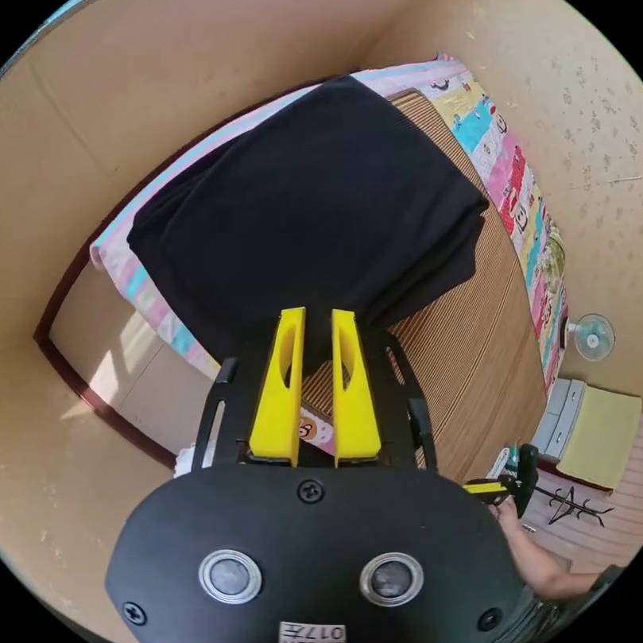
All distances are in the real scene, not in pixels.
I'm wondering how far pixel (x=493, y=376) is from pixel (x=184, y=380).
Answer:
1216 millimetres
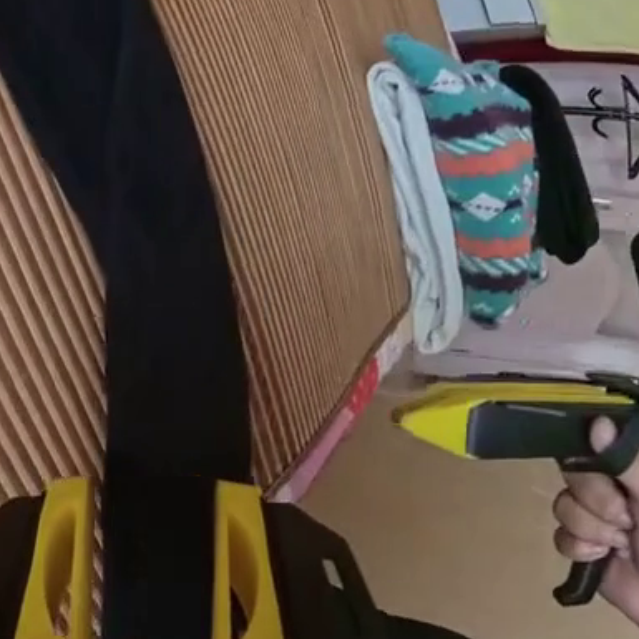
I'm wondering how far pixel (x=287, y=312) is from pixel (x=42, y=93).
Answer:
283 millimetres
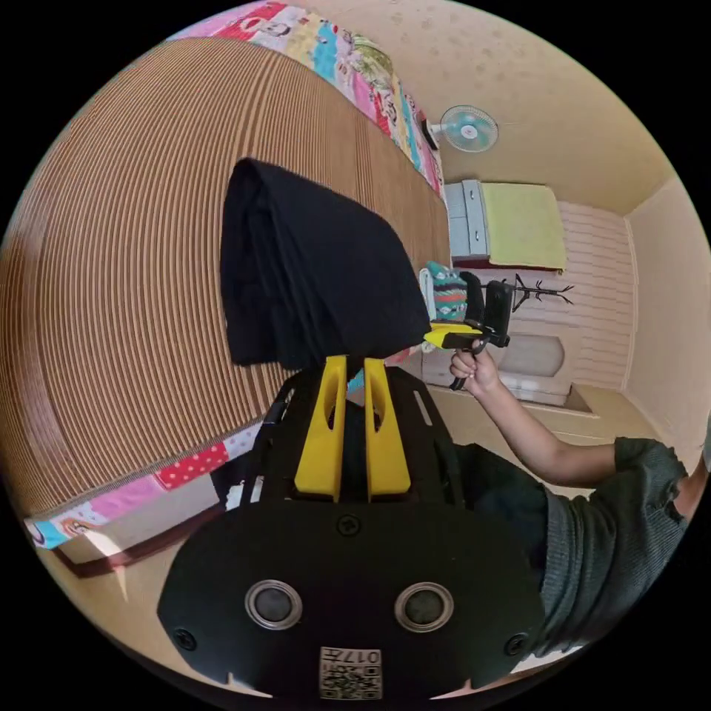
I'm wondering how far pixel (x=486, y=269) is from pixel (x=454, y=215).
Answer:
810 millimetres
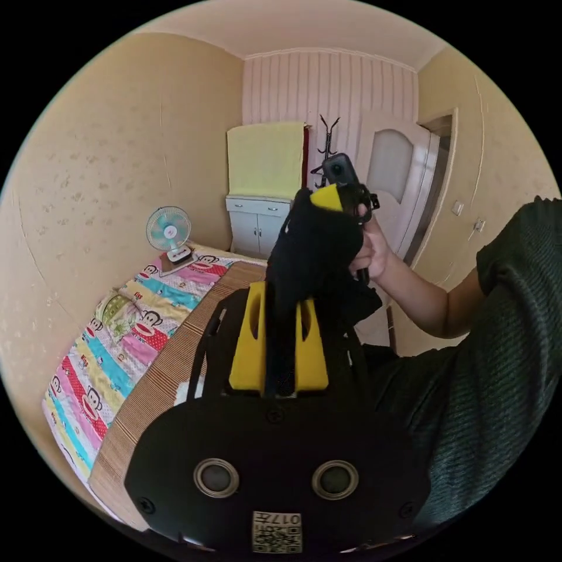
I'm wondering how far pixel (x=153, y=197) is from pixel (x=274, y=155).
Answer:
1454 millimetres
